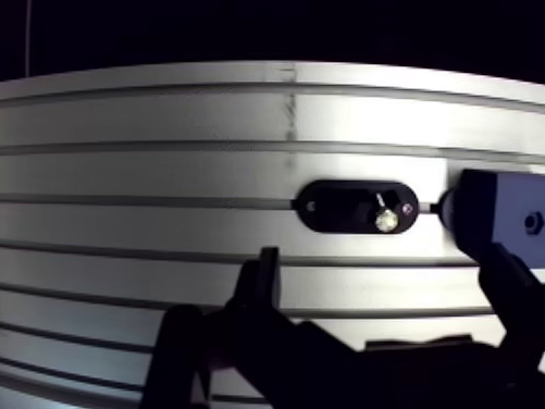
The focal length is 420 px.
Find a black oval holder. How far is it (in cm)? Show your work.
Location: (339, 205)
Endpoints: (356, 180), (356, 233)
Size in the image = 233 - 180 = 53 px
True size: about 4.5 cm
Distance = focal length * true size / size in the image = 420 * 4.5 / 53 = 35.7 cm
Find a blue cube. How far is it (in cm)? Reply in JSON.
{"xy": [512, 215], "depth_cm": 29.0}
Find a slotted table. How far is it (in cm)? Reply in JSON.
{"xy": [122, 141], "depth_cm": 35.3}
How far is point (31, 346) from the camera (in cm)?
38.0
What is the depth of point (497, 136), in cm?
35.2
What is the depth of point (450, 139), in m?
0.352
